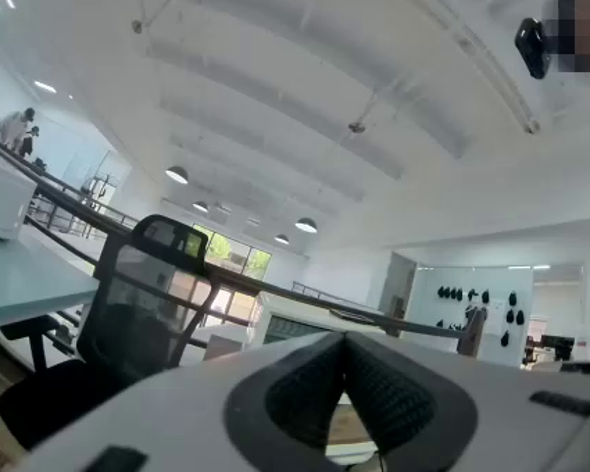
> Distance, the spot at pixel 433,297 to the spot at pixel 447,90 in metres? Leave out the unit.
4.44
> What's the distance to the spot at pixel 433,297 from the camera position in metres? Leave out the unit.
4.25
> Let me check the distance from the spot at pixel 482,267 to the spot at pixel 333,102. I need it in metres. Leave out the unit.
4.54
